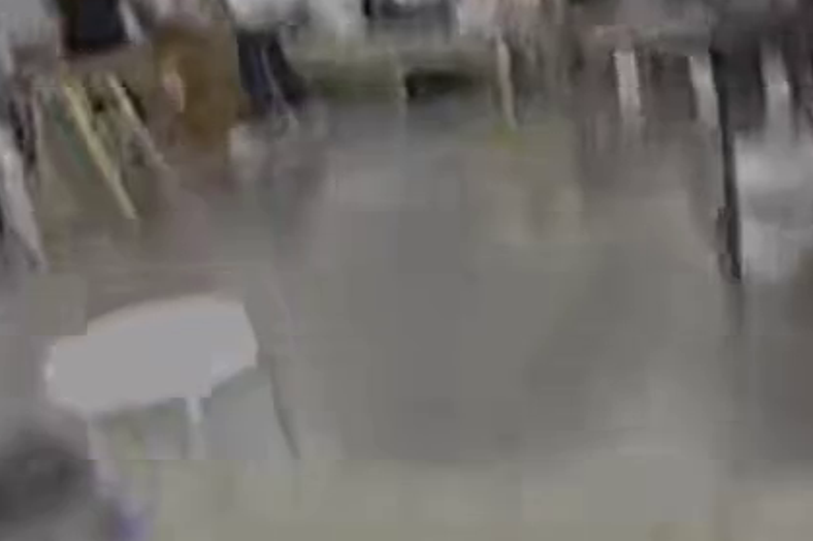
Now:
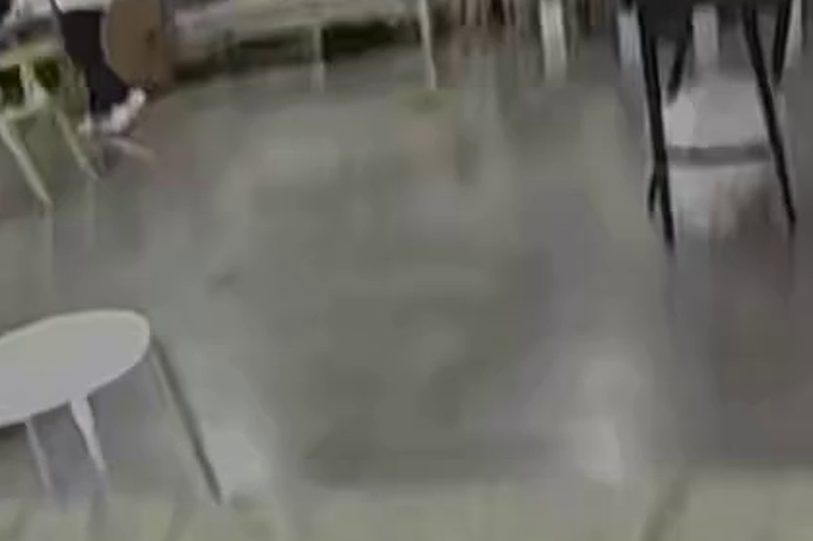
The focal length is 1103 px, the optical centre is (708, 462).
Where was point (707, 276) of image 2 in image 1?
[770, 322]
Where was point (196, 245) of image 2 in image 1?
[277, 274]
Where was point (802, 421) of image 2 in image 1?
out of view
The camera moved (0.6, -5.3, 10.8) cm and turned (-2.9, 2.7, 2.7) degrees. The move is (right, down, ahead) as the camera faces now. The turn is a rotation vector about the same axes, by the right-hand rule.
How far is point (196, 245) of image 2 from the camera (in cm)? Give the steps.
Same point in image 1: (277, 274)
Lens distortion: too large to triangulate
Depth ≈ 342.6 cm
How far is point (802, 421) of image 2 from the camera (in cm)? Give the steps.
Same point in image 1: out of view, so can't triangulate
Depth ≈ 206.0 cm
